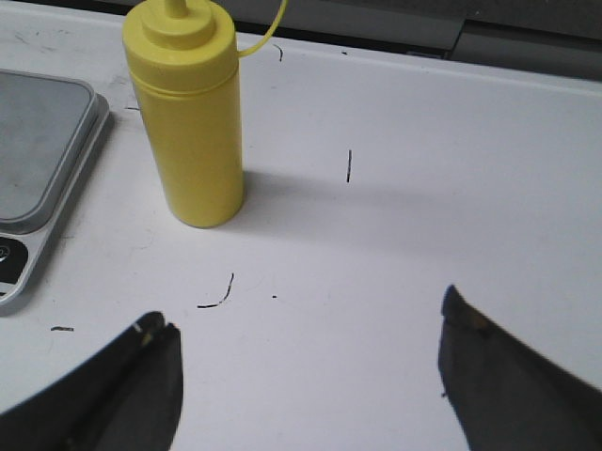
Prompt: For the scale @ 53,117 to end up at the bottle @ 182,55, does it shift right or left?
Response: right

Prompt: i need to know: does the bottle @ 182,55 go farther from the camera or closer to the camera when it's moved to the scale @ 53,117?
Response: farther

